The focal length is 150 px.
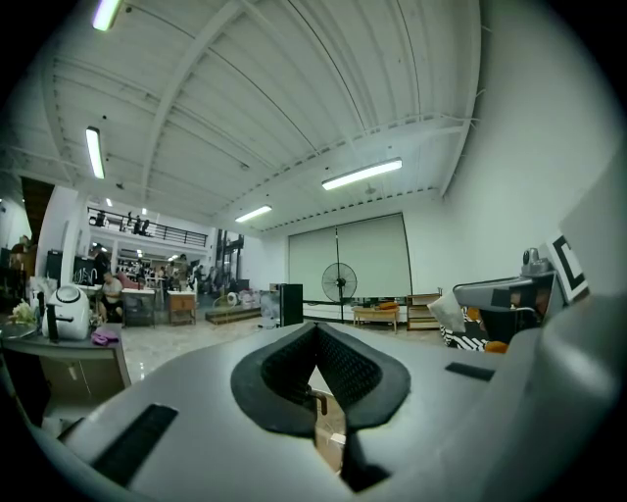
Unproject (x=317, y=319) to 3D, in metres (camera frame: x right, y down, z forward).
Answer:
(0.095, 1.811, 3.657)

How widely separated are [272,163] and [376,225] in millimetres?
2679

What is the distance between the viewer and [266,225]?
4.628 m

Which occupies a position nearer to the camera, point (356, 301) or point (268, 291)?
point (356, 301)

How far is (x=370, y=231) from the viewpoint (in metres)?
3.493

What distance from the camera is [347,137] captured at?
1.554 m

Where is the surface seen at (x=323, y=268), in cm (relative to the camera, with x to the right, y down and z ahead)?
(25.8, 49.5, 398.5)

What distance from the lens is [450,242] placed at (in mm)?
2452

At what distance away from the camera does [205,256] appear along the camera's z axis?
6231mm

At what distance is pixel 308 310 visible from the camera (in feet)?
12.606

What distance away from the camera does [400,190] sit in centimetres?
278.4

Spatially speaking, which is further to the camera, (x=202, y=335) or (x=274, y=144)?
(x=202, y=335)

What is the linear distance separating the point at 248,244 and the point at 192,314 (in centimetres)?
321.7

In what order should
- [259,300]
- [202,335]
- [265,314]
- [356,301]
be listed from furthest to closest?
1. [259,300]
2. [265,314]
3. [356,301]
4. [202,335]

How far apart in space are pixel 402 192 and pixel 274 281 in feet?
13.965

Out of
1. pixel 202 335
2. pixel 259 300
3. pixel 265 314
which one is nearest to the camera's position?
pixel 202 335

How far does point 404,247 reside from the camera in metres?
3.065

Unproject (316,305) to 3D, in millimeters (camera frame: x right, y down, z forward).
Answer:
(71, 1484, 3810)

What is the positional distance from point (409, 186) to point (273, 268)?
426.4 cm

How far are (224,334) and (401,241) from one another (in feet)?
13.801

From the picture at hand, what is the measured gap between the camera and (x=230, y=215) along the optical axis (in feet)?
11.787

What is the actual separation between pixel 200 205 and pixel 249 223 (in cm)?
153.9

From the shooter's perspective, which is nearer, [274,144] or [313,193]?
[274,144]
